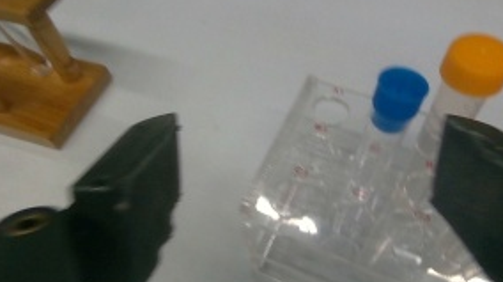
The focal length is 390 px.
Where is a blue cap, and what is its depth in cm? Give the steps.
Position in the image: (401, 93)
Edges: (381, 128), (410, 69)
Apparent size = sqrt((410 - 381)**2 + (128 - 69)**2) = 66 px
Actual size ~ 2.2 cm
Distance from the camera = focal length * actual size / apparent size = 390 * 2.2 / 66 = 13.0 cm
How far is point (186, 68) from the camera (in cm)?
29.7
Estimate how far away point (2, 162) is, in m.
0.248
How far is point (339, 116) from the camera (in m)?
0.176
